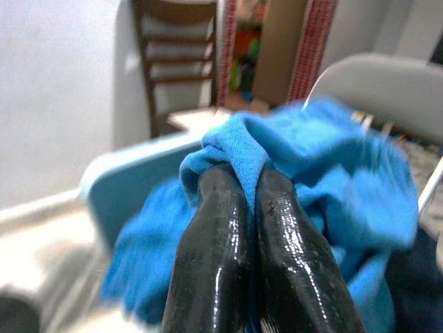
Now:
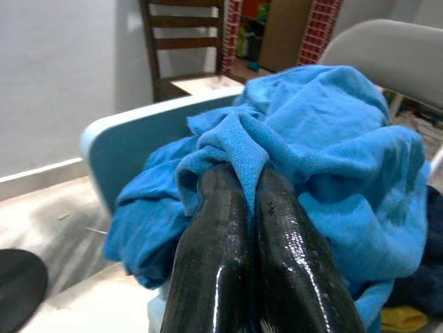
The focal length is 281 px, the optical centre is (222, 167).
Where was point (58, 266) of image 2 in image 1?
[51, 309]
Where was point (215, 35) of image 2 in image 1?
[209, 72]
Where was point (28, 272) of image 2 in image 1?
[19, 317]
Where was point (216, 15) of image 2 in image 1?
[209, 54]
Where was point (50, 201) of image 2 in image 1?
[45, 239]
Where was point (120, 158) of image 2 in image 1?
[120, 198]
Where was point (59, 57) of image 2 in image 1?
[59, 97]
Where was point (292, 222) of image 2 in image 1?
on the gripper
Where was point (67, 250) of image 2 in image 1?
[62, 290]
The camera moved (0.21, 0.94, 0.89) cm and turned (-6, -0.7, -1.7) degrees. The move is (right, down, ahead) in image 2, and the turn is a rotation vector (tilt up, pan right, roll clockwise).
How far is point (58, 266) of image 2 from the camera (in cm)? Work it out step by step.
Match in image 1: (51, 309)
Lens distortion: small
Corrected for the turn = (51, 309) rotated by (6, 0.7, 1.7) degrees = (60, 268)
Parallax in x = 60 − 58 = 2 px, too small to triangulate
Depth ≈ 87.9 cm
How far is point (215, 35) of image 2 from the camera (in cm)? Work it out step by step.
Match in image 1: (209, 72)
Lens distortion: small
Corrected for the turn = (209, 72) rotated by (6, 0.7, 1.7) degrees = (215, 38)
Parallax in y = 38 − 35 = 3 px, too small to triangulate
Depth ≈ 124.3 cm
